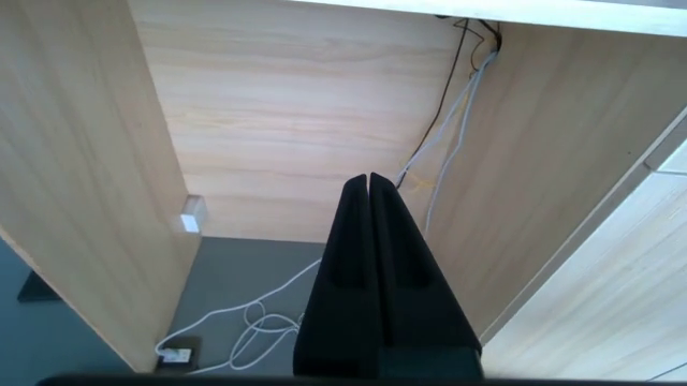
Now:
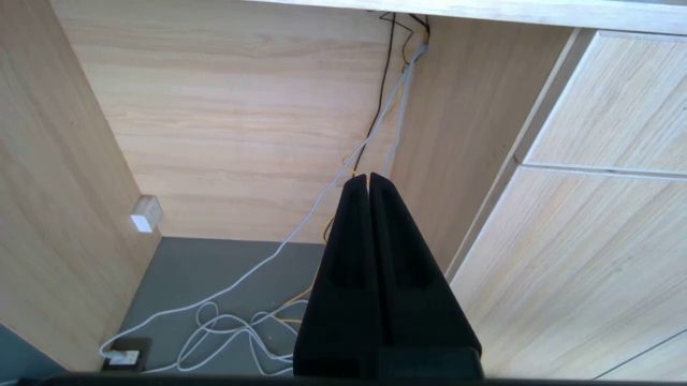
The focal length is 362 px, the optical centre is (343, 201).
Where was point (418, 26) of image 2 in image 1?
[487, 33]
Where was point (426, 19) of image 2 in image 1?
[498, 27]
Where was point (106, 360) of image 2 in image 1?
[160, 358]
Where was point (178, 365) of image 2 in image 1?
[231, 363]
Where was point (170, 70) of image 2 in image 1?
[236, 72]
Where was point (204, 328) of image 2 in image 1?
[253, 327]
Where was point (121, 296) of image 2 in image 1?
[171, 295]
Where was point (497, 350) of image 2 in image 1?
[563, 350]
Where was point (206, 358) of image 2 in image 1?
[258, 357]
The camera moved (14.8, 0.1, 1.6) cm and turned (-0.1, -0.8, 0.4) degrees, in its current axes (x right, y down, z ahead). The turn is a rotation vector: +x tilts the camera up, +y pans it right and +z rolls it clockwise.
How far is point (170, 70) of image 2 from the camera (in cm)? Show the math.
Match in image 1: (236, 72)
Lens distortion: small
Corrected for the turn = (236, 72) rotated by (0.1, 0.8, -0.4) degrees = (241, 73)
Disparity in x = 241 - 170 = 71 px
Pixels from centre = 241 - 343 = -102 px
Depth = (focal length * move right - pixels from centre * move ahead) / disparity = (362 * 14.8 - (-102) * 1.6) / 71 = (5357.6 - (-163.2)) / 71 = 5520.8 / 71 = 77.8 cm
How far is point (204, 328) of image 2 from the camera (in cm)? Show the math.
Match in image 1: (253, 327)
Lens distortion: small
Corrected for the turn = (253, 327) rotated by (0.1, 0.8, -0.4) degrees = (259, 326)
Disparity in x = 259 - 204 = 55 px
Pixels from centre = 259 - 343 = -84 px
Depth = (focal length * move right - pixels from centre * move ahead) / disparity = (362 * 14.8 - (-84) * 1.6) / 55 = (5357.6 - (-134.4)) / 55 = 5492 / 55 = 99.9 cm
